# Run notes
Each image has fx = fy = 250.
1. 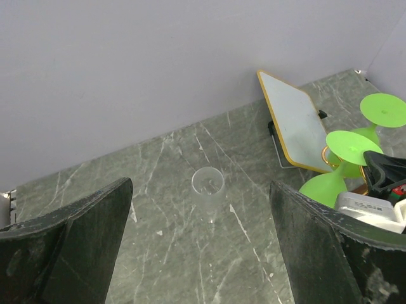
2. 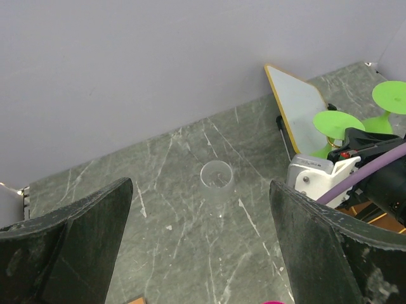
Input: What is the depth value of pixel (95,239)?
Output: 10.0 cm
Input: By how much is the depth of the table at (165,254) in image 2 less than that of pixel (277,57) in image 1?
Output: 11.7 cm
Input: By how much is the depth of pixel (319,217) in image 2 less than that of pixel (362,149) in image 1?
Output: 25.0 cm
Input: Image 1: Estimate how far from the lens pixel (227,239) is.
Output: 55.8 cm
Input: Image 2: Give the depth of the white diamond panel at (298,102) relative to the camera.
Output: 62.5 cm
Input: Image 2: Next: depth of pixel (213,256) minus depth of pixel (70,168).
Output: -15.2 cm
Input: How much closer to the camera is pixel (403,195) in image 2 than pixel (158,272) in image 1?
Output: 29.4 cm
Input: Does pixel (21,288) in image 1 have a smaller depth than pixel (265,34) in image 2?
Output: yes
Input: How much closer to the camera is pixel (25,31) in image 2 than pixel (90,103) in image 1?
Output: 14.7 cm
